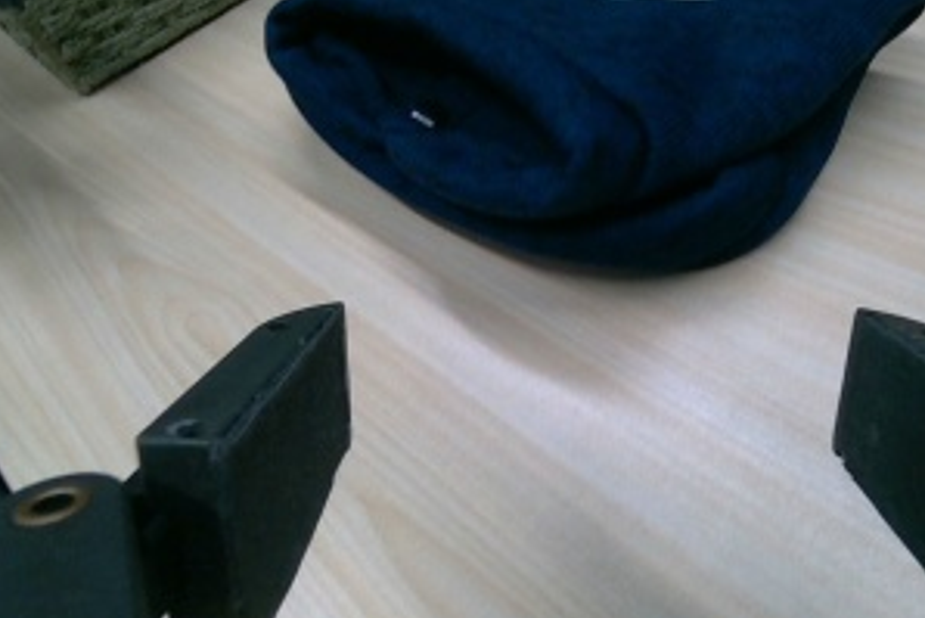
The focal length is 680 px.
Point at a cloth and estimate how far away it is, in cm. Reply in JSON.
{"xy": [600, 66], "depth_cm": 18.7}
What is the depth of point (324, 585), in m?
0.164
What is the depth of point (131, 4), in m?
0.342
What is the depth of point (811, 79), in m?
0.187
